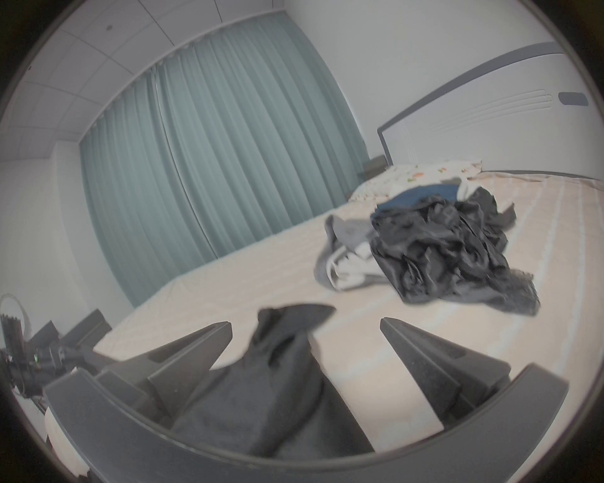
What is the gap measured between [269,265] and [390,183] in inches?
25.68

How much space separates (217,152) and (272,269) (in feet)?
4.349

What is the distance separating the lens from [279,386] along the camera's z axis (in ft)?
0.455

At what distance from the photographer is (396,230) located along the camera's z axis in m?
0.226

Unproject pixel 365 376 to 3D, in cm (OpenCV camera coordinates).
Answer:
(6.4, 13.4, 12.7)

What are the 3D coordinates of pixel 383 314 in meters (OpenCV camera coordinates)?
(0.109, 0.097, 0.191)

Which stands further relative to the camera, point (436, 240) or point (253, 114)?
point (253, 114)

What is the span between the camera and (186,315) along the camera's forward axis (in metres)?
0.411

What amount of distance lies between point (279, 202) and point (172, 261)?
1.288 meters

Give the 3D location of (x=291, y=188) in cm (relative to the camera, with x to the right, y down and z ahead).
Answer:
(-8.8, -47.0, 138.6)

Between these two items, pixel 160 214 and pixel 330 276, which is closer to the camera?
pixel 330 276

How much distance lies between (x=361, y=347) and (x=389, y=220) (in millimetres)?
213

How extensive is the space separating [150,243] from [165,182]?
67.5cm

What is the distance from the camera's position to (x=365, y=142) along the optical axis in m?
1.313

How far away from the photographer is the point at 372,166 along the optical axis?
1270mm

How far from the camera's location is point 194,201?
1.318 meters

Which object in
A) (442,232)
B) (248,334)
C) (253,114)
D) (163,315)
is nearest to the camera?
(442,232)

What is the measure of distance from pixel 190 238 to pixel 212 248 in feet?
0.821

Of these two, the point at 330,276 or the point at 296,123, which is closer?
the point at 330,276

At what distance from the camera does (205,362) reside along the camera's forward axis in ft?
0.201

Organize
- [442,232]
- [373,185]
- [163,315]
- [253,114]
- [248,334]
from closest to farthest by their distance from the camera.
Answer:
[442,232]
[248,334]
[163,315]
[373,185]
[253,114]

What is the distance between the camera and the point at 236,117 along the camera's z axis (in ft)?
3.859

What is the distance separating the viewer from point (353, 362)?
0.148 metres
